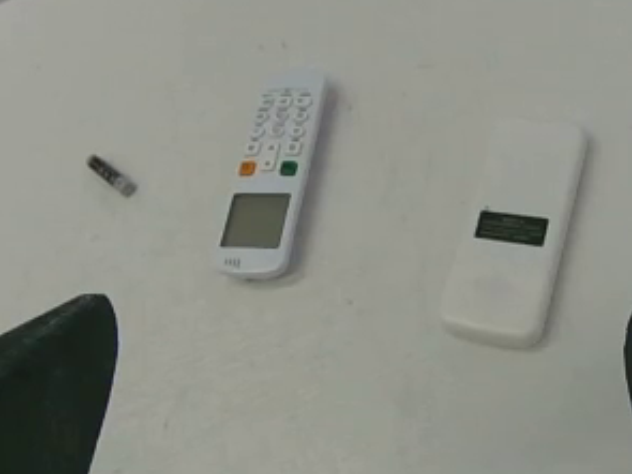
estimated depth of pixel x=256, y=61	22.7 in
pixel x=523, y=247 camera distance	17.0 in
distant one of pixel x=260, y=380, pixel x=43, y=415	Pixel x=260, y=380
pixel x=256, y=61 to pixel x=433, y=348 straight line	9.8 in
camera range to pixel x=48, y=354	4.9 in
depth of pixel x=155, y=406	18.5 in
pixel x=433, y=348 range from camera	17.2 in
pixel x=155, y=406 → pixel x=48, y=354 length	14.1 in
